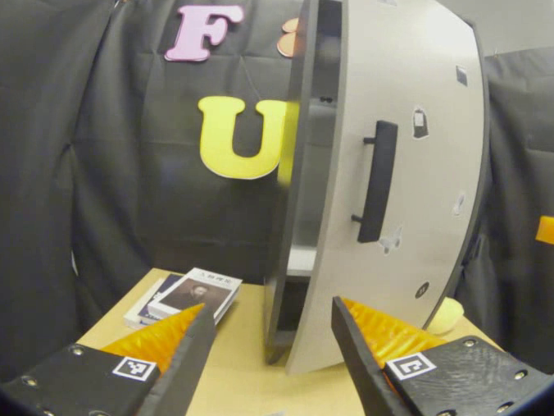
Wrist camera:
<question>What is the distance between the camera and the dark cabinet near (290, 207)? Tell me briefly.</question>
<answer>Looks like 430 millimeters.</answer>
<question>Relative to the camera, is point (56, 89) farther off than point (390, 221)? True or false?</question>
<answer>true</answer>
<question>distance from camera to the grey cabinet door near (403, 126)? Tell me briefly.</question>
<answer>Estimated at 315 millimeters.</answer>
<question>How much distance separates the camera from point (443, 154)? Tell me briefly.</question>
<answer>That's 358 millimeters.</answer>
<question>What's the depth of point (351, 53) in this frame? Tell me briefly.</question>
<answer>Depth: 261 millimeters.</answer>
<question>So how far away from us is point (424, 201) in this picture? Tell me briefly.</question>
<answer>Roughly 369 millimeters from the viewpoint.</answer>
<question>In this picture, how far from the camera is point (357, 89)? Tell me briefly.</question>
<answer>Maybe 278 millimeters.</answer>
